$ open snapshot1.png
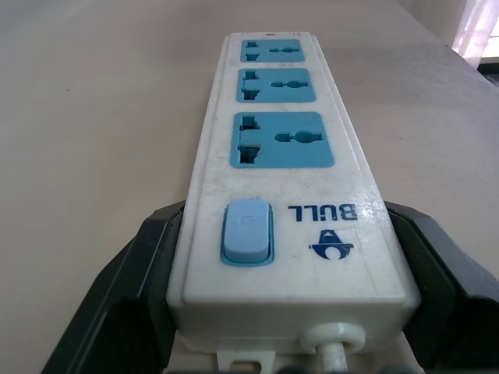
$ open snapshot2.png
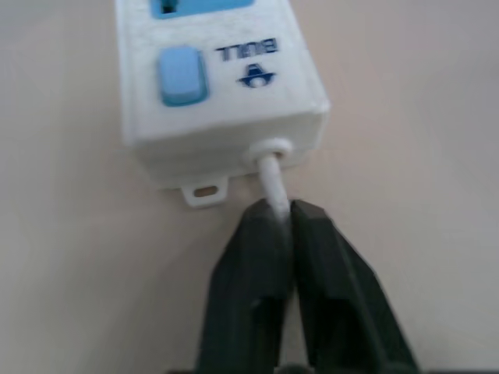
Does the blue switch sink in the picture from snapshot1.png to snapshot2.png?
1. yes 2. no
2
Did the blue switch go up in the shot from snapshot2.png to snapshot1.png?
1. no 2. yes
1
